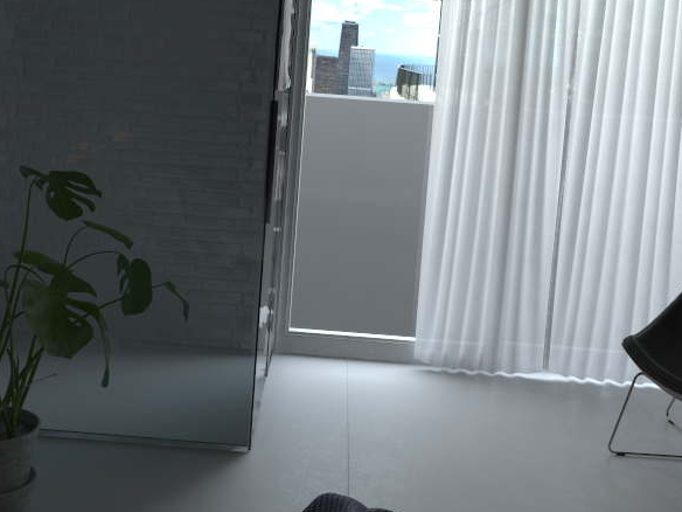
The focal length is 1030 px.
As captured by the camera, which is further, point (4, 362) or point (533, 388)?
point (533, 388)

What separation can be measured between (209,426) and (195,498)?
0.42 m

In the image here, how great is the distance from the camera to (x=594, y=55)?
459cm

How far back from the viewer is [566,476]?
3850 millimetres

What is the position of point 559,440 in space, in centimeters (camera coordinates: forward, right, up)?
(419, 86, -72)

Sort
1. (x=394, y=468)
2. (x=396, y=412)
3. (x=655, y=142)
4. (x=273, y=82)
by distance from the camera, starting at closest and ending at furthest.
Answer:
(x=273, y=82) → (x=394, y=468) → (x=396, y=412) → (x=655, y=142)

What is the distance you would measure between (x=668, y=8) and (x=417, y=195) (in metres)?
1.42

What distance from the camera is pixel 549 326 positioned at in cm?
489

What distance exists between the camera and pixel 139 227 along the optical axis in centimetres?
366

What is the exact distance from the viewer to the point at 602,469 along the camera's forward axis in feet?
12.9

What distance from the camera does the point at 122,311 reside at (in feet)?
12.2

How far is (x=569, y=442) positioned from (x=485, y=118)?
4.75ft

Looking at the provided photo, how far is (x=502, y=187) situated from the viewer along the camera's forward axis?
478 cm

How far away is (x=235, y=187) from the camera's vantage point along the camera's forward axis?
143 inches

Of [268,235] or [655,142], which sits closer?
[268,235]

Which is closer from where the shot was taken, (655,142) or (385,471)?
(385,471)

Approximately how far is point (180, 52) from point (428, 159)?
1669 mm

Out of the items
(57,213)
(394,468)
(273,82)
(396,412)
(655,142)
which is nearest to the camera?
(57,213)

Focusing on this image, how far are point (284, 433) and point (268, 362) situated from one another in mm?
696

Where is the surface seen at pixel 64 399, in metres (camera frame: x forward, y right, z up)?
(3.79, -1.00, -0.51)

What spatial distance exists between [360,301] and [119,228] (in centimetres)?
164

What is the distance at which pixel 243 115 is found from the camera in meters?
3.57

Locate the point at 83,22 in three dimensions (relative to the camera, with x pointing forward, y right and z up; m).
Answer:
(3.51, -0.90, 0.81)
